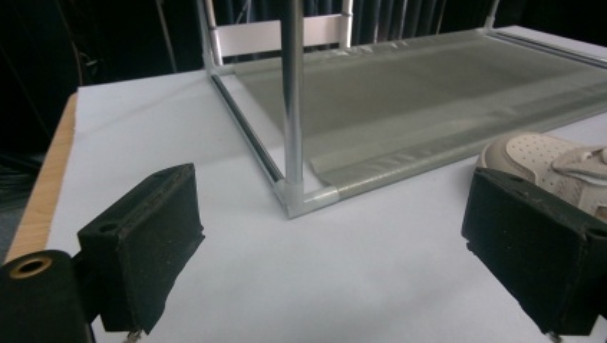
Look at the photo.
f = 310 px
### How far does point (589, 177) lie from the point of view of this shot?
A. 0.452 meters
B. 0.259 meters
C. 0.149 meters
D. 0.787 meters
C. 0.149 meters

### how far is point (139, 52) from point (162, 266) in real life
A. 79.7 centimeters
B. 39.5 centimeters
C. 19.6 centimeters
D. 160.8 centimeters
D. 160.8 centimeters

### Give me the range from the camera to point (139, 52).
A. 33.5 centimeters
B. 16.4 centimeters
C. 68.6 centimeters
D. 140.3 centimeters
D. 140.3 centimeters

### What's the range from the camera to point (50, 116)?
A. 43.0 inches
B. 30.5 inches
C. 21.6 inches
A. 43.0 inches

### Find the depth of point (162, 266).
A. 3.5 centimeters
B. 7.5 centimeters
B. 7.5 centimeters

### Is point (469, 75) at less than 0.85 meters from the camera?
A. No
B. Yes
B. Yes

